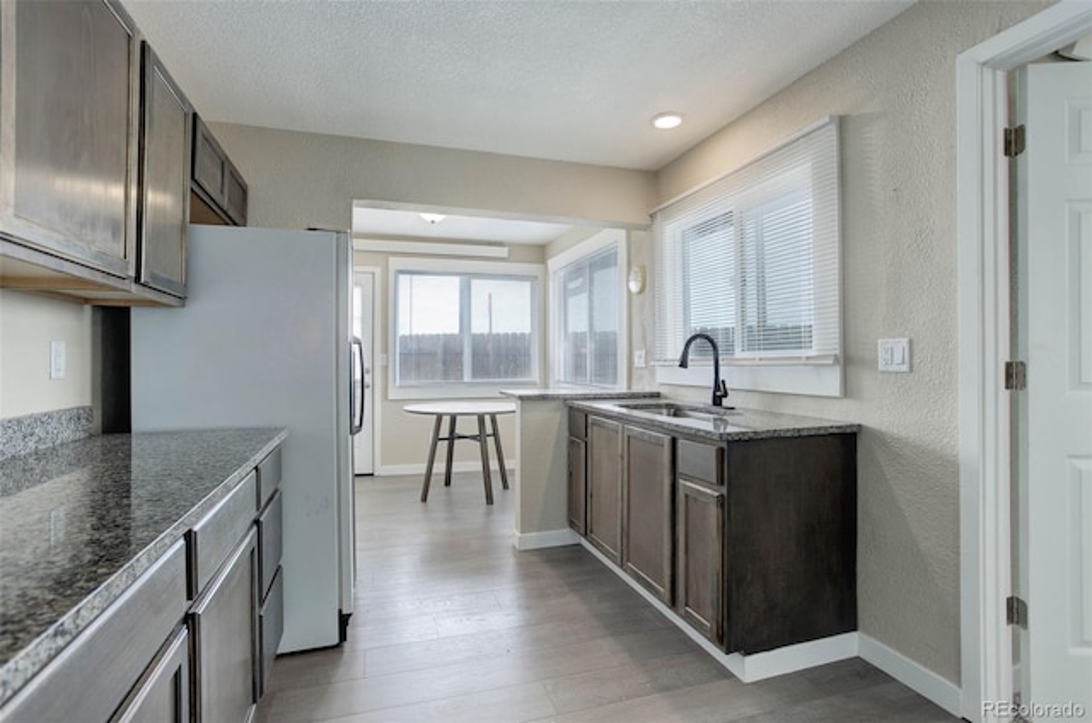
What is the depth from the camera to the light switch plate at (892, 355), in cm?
194.6
